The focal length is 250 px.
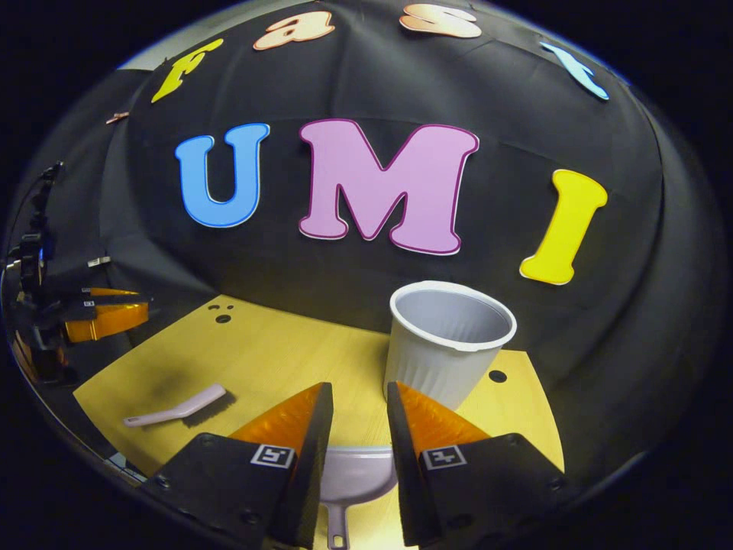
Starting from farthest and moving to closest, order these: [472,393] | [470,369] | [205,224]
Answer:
[205,224] → [472,393] → [470,369]

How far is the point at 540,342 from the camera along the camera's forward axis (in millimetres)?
545

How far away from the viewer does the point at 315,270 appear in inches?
23.82

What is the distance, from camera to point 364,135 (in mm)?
417

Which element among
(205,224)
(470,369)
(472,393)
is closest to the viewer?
(470,369)

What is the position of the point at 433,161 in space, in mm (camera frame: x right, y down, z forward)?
(130, -249, 414)

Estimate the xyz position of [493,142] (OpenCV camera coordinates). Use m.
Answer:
(0.253, -0.300, 0.370)

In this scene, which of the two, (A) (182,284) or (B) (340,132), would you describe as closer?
(B) (340,132)

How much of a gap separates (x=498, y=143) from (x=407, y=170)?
0.207m

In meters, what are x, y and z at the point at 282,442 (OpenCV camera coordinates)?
(-0.036, 0.083, 0.078)

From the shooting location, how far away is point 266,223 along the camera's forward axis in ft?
1.865

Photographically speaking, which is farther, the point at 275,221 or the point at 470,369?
the point at 275,221

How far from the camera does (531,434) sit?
29.5 cm

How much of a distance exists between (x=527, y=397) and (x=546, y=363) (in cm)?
25.5

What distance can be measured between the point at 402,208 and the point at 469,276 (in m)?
0.231

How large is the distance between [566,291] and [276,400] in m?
0.733

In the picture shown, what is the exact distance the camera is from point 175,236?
60.6cm

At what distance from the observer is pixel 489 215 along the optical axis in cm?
45.1

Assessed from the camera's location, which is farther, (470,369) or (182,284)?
(182,284)

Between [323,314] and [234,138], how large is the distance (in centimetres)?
59.6

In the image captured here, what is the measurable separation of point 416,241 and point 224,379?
537 mm

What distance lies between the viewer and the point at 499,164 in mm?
391

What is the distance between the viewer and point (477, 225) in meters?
0.467
